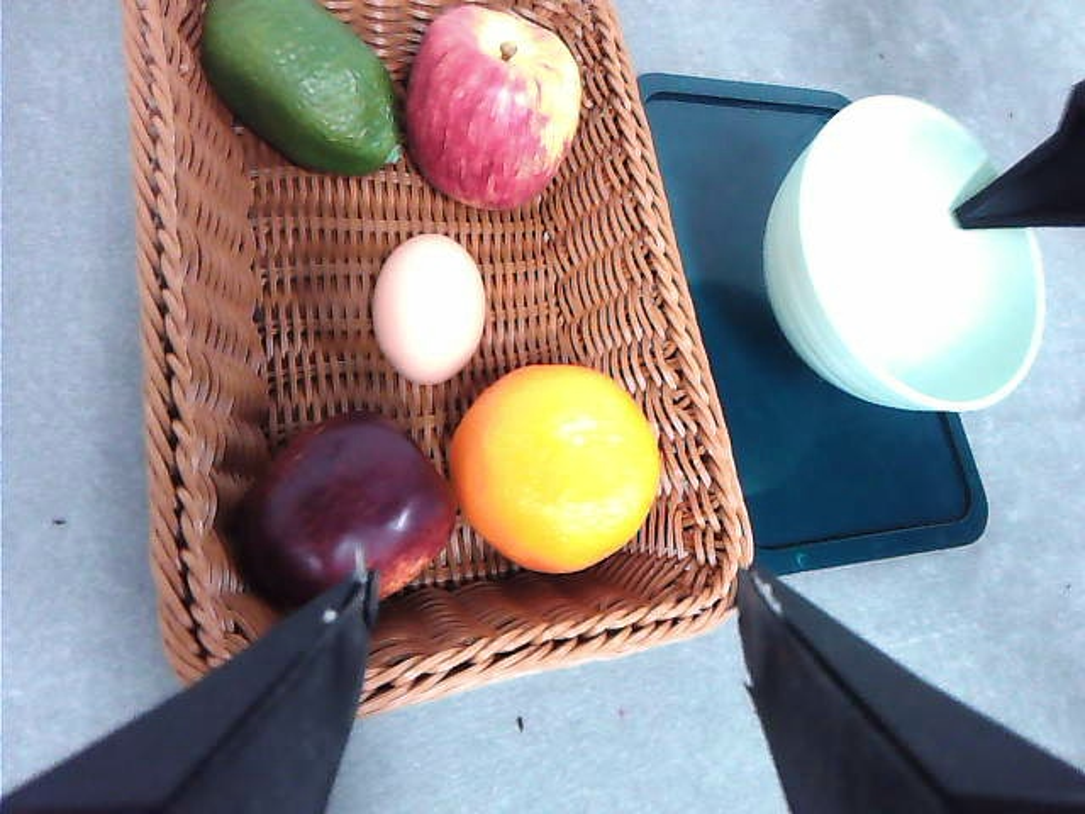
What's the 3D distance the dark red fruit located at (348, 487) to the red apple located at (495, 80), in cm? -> 16.2 cm or so.
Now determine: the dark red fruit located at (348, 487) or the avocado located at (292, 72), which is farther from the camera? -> Probably the avocado.
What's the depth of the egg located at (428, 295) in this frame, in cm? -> It's roughly 29.0 cm from the lens.
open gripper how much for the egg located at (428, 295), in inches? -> I'd put it at 1.7 in.
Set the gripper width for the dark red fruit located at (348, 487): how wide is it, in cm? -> 6.5 cm wide.
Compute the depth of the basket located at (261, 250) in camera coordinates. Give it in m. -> It's roughly 0.313 m from the lens.
